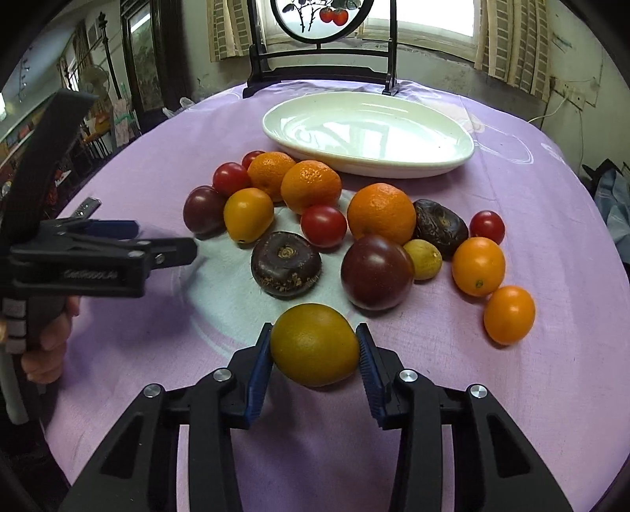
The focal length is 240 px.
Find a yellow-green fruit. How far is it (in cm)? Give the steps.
Position in the image: (315, 344)
Endpoints: (273, 357), (354, 332)
Size in the image = sqrt((354 - 273)^2 + (357 - 332)^2) = 85 px
Physical size: about 3.7 cm
Depth = focal length * physical size / size in the image = 240 * 3.7 / 85 = 10.4 cm
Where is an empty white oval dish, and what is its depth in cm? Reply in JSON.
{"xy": [369, 131], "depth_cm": 27.6}
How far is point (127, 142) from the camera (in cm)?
127.4
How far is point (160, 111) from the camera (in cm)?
114.0
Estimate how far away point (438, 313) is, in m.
0.133
